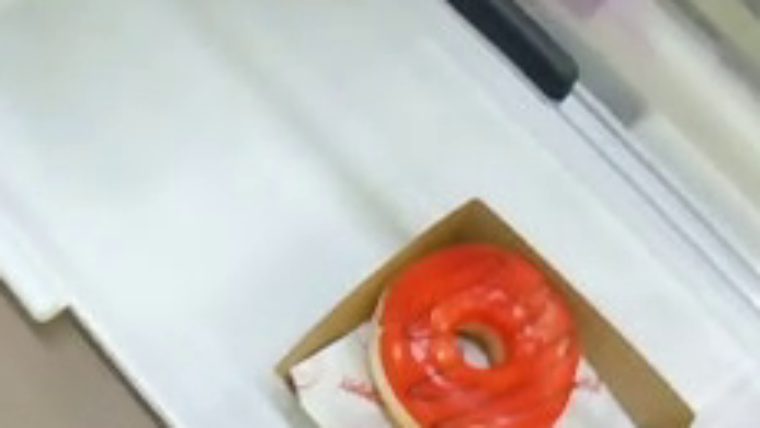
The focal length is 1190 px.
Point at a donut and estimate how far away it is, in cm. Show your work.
Pixel: (465, 409)
Edge pixels: (370, 350), (577, 350)
Apparent size = 577 - 370 = 207 px
Actual size: about 9.1 cm
Distance from the camera = focal length * actual size / apparent size = 1190 * 9.1 / 207 = 52.3 cm
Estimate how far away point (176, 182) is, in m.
0.543
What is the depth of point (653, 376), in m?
0.505
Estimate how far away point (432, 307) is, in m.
0.501
